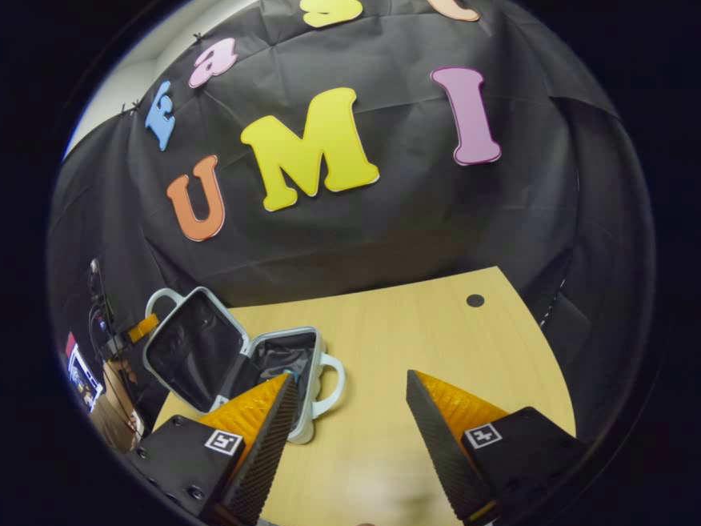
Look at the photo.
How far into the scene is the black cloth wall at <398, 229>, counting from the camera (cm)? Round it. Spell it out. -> Seventy-two centimetres
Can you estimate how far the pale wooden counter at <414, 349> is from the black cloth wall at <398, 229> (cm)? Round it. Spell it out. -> Thirty-eight centimetres
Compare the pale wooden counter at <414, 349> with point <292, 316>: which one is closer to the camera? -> The pale wooden counter at <414, 349>
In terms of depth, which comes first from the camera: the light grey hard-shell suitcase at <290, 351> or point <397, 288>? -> The light grey hard-shell suitcase at <290, 351>
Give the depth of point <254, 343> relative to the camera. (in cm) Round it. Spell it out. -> Sixty-three centimetres
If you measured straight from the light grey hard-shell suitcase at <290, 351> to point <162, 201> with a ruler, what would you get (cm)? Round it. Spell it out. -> Eighty-six centimetres
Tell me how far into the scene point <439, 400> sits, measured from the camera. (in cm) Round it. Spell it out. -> Eleven centimetres
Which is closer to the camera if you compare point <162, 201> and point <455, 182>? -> Point <455, 182>
